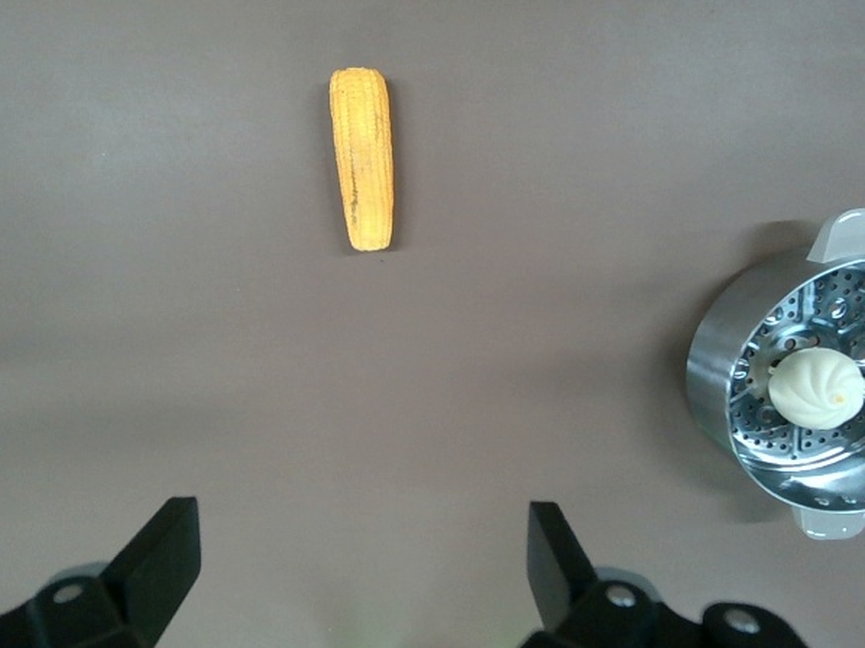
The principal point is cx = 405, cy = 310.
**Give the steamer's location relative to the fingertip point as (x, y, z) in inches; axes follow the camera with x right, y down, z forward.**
(11.3, 0.1, 12.4)

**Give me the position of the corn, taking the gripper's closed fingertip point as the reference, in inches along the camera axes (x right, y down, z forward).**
(-0.9, -7.4, 12.1)

